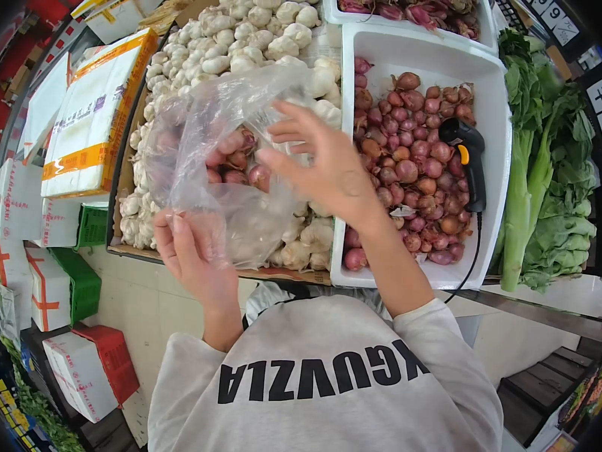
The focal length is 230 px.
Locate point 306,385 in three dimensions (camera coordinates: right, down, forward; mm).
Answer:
(6, 155, 188)

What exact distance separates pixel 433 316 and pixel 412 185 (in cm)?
23.6

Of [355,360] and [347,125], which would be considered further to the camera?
[347,125]

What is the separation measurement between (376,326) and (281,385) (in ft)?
0.458

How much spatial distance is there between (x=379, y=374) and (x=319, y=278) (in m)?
0.201

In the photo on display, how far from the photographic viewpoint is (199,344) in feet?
0.881

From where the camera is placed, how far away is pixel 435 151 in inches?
13.14

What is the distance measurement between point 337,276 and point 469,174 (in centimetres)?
29.1

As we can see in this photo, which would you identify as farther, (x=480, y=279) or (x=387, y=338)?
(x=480, y=279)

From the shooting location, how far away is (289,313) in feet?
1.114

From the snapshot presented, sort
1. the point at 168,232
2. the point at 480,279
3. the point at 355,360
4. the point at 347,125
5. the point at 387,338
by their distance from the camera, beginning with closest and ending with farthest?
the point at 168,232 → the point at 355,360 → the point at 387,338 → the point at 347,125 → the point at 480,279

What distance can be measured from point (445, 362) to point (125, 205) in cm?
63.0

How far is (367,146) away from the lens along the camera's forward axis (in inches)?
14.24

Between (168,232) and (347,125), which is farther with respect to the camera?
(347,125)

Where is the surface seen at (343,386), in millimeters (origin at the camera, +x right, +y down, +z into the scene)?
(42, 153, 181)

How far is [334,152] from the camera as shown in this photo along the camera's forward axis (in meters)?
0.180

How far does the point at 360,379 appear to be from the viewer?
0.601 feet

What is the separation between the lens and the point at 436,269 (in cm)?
38.3

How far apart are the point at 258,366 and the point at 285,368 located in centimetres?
3.0

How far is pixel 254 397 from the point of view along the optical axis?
174mm

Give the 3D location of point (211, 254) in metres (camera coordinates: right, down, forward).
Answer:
(-0.078, 0.025, 0.192)

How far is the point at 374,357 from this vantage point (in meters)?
0.210

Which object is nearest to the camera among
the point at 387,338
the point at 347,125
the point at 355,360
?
the point at 355,360
